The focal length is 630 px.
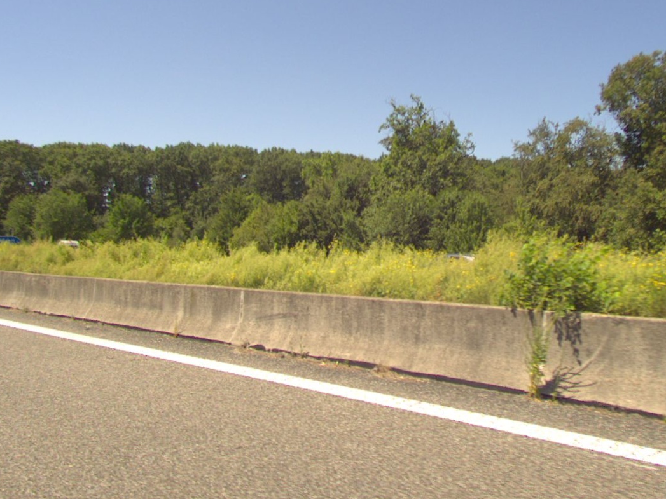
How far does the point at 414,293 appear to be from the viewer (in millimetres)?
7431

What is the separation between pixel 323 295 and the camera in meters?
7.98

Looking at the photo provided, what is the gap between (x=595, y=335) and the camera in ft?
18.3

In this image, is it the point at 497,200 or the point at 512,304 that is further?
the point at 497,200

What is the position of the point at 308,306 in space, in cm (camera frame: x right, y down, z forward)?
(-30, 69, 807)

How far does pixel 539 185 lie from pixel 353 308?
5374 cm

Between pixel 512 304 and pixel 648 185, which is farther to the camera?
pixel 648 185

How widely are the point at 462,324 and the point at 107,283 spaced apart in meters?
7.45

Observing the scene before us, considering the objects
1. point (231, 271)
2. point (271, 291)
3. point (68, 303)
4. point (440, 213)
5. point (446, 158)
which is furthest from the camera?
point (446, 158)

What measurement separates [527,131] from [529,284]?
210ft

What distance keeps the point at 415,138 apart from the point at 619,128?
691 inches

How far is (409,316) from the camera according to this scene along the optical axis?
7.00 metres

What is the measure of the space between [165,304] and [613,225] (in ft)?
141

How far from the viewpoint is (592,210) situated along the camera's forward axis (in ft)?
156

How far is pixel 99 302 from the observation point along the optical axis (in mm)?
11797

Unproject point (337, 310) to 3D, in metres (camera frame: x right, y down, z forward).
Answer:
(0.06, 0.72, 7.70)

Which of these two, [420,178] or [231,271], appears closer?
[231,271]

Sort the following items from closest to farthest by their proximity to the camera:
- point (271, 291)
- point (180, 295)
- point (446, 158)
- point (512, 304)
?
point (512, 304) < point (271, 291) < point (180, 295) < point (446, 158)

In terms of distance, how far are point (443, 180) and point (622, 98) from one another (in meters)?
15.1

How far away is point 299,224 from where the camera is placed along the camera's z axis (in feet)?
197

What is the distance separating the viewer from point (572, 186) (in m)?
49.5

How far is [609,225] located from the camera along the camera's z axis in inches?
1821

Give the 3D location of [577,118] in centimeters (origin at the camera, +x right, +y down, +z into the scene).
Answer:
(2253, -1169, 5719)
